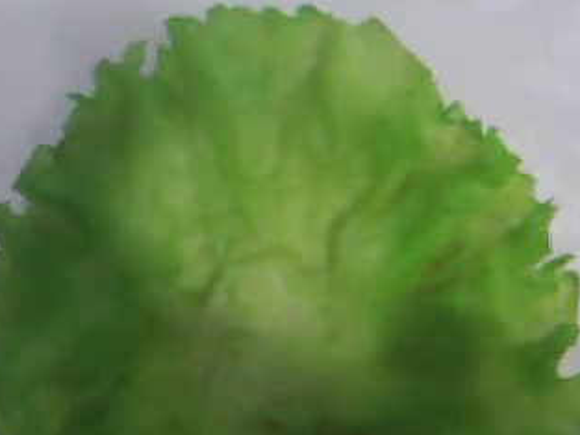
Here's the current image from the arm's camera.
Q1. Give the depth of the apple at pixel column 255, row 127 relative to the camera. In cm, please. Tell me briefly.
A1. I can't find the apple in this picture.

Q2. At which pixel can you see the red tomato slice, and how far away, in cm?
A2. I can't spot any red tomato slice.

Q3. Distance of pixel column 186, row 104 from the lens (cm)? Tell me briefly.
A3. Roughly 17.4 centimetres.

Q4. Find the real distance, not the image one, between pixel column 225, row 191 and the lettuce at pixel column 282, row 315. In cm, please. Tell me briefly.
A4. They're about 2.6 centimetres apart.

